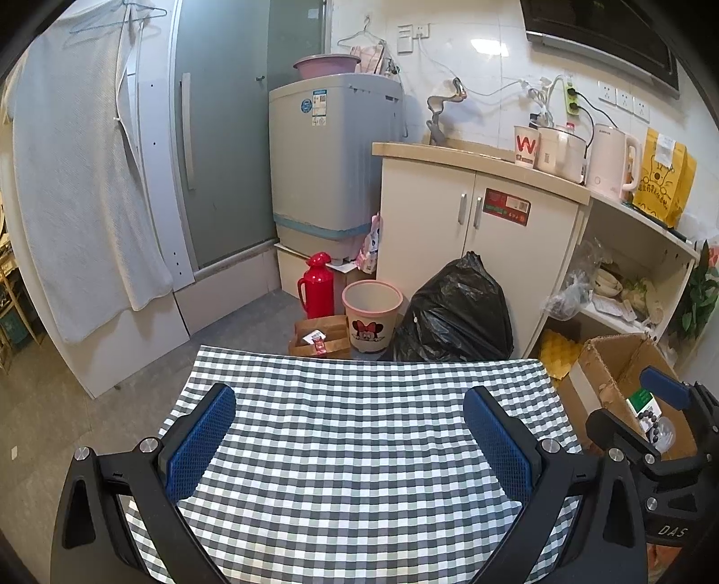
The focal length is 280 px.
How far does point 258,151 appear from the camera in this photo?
1.097m

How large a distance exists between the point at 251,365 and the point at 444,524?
332 millimetres

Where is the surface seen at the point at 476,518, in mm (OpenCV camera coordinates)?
(137, 225, 209)

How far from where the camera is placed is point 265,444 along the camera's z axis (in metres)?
0.295

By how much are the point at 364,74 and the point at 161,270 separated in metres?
1.099

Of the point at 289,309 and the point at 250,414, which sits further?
the point at 289,309

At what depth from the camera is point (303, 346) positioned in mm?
834

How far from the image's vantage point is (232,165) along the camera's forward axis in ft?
3.425

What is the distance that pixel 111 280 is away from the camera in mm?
757

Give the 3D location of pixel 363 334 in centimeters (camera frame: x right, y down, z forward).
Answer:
(5.7, 10.3, 107.1)

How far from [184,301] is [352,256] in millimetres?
802

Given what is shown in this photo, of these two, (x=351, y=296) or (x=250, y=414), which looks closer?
(x=250, y=414)

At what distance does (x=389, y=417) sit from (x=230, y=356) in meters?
0.252

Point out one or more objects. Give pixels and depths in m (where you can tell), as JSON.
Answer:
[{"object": "black bin bag", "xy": [454, 310], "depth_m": 0.828}, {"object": "dark bead string", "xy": [654, 429]}, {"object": "red flask", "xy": [317, 292], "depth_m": 1.092}, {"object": "pink bin", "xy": [371, 319], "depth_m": 1.017}, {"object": "small brown box", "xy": [321, 342], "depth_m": 0.846}, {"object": "grey checked tablecloth", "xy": [360, 467], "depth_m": 0.273}]

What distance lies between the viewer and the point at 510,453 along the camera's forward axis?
0.068 metres

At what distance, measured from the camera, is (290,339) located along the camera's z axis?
1.220 metres

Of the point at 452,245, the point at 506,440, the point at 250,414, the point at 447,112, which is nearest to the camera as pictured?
the point at 506,440

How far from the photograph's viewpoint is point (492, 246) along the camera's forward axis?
0.785 meters
